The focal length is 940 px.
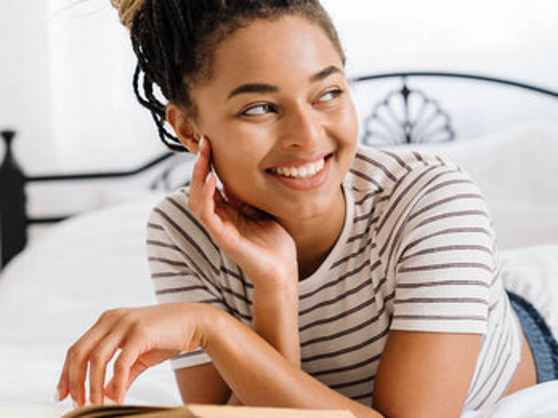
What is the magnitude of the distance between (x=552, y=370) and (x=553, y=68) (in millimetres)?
1383

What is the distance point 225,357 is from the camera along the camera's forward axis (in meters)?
0.94

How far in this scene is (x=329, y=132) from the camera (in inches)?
39.4

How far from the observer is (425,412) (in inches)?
37.4

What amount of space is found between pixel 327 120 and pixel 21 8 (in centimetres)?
199

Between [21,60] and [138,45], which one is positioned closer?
[138,45]

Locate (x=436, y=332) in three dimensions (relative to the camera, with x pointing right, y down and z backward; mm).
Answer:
(163, 128, -966)

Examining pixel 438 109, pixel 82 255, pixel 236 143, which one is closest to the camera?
pixel 236 143

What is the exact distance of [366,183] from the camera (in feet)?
3.72

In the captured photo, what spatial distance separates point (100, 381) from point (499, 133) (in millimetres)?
1703

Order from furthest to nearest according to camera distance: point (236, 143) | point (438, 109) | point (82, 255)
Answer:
point (438, 109) > point (82, 255) > point (236, 143)

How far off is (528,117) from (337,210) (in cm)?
156

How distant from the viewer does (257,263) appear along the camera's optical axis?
1010mm

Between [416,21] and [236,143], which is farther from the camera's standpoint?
[416,21]

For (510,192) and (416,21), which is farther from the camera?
(416,21)

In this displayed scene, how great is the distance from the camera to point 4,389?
145cm

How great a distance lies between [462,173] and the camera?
108cm

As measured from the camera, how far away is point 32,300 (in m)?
2.01

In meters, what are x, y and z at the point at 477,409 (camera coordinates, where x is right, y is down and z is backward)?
(0.25, 0.25, -1.19)

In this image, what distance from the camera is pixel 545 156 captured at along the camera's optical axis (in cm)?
218

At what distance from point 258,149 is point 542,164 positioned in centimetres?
134

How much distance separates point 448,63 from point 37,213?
1254mm

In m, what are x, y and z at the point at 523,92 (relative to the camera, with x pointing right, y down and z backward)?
(0.67, -0.32, -2.53)
